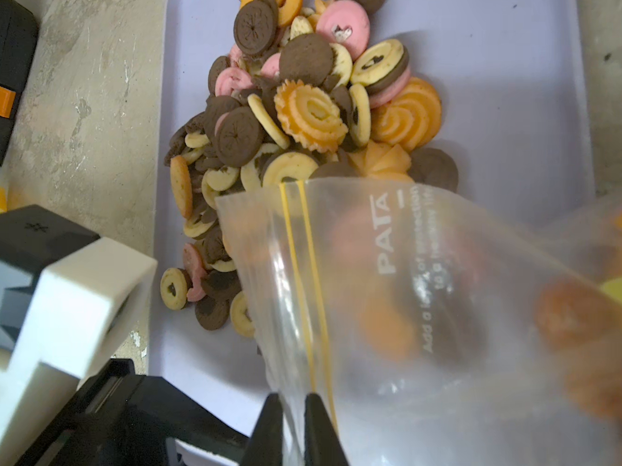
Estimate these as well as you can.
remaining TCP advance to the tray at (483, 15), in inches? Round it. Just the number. 5
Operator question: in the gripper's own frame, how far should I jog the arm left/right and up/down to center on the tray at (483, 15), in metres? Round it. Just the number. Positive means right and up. 0.10, 0.11
